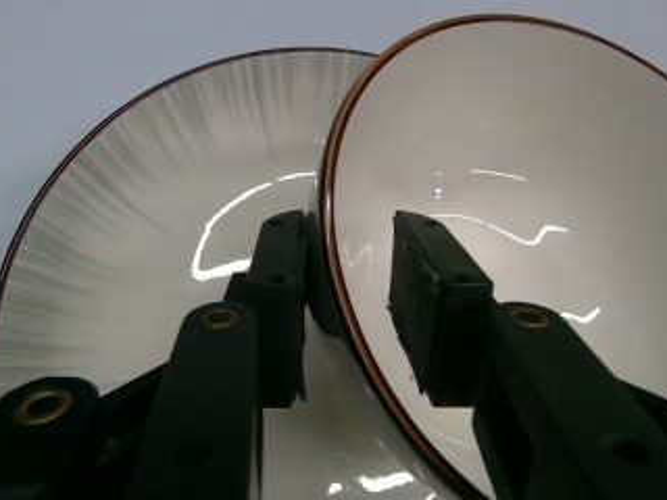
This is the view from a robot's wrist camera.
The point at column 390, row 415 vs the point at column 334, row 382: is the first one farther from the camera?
Nope

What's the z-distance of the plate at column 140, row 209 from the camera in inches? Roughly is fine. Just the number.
5

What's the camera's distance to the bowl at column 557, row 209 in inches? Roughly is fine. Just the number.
6

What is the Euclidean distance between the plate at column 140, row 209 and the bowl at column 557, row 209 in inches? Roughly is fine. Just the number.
5

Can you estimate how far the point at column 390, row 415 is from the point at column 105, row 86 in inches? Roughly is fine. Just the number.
6

